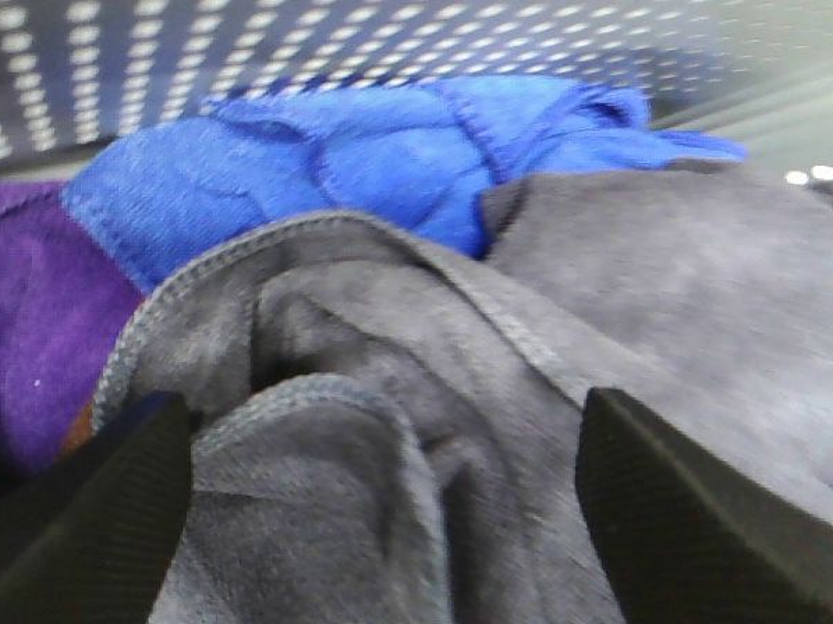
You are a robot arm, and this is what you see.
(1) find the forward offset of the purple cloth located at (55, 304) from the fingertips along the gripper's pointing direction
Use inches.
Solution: 2.5 in
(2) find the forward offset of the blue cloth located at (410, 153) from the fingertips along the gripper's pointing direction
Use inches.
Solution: 3.5 in
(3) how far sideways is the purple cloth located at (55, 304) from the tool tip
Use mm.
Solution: 84 mm to the left
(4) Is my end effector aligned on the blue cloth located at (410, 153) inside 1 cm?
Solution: Nope
